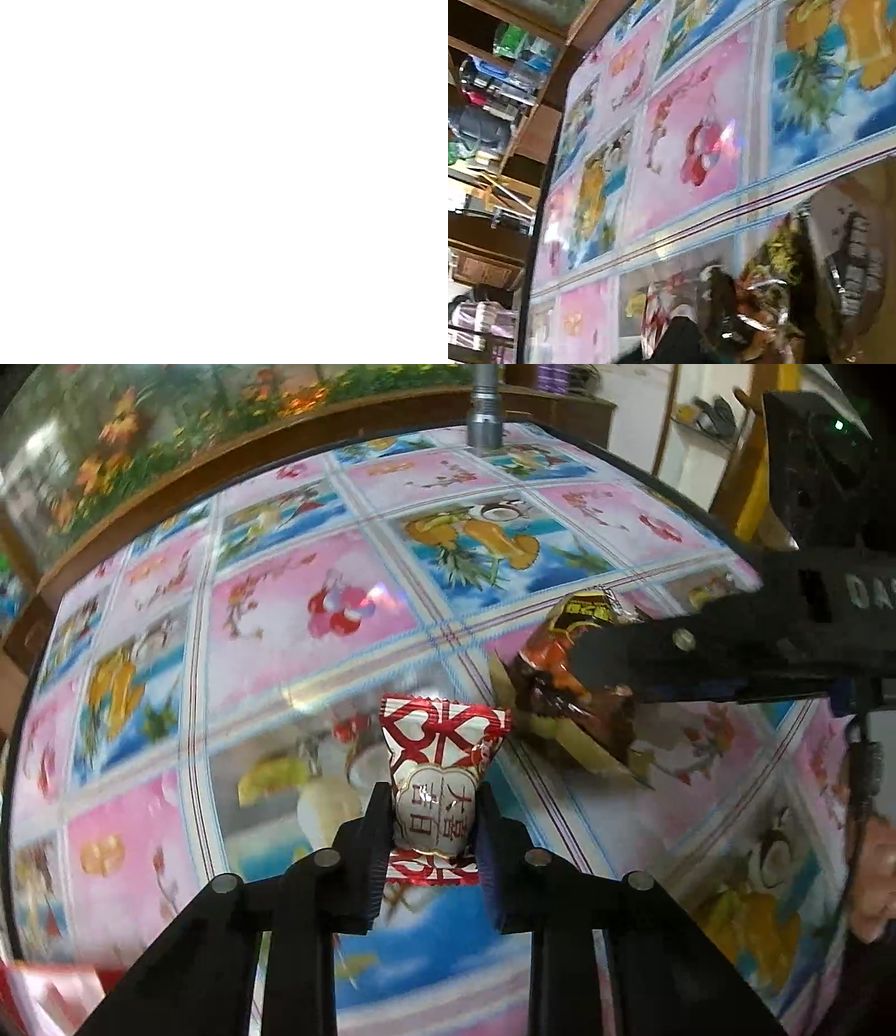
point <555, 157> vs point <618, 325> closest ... Point <618, 325>.
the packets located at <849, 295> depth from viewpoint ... 9.5 centimeters.
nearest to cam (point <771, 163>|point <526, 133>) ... Point <771, 163>.
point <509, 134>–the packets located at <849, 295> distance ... 196.8 centimeters.
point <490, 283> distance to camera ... 422.2 centimeters.
